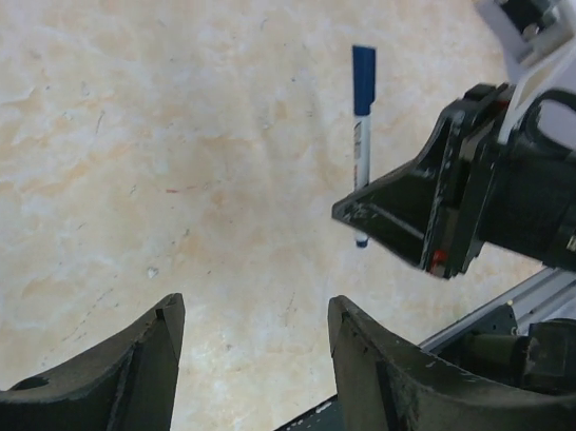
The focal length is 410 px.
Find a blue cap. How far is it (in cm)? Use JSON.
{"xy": [363, 55], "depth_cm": 23.9}
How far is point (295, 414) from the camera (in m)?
0.372
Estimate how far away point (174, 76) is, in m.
0.341
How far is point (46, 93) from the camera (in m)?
0.292
